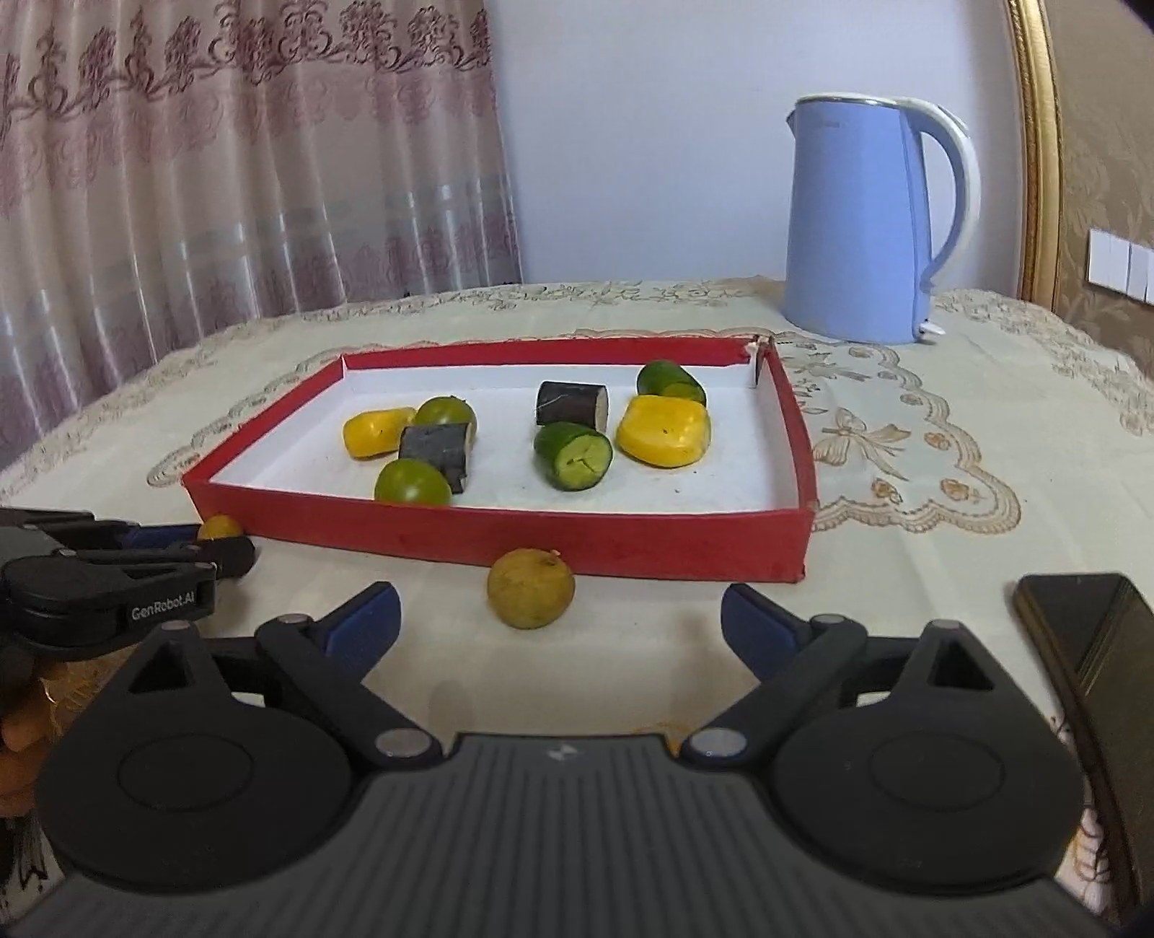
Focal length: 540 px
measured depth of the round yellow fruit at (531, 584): 18.2 centimetres.
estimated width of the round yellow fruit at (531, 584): 3.1 centimetres.
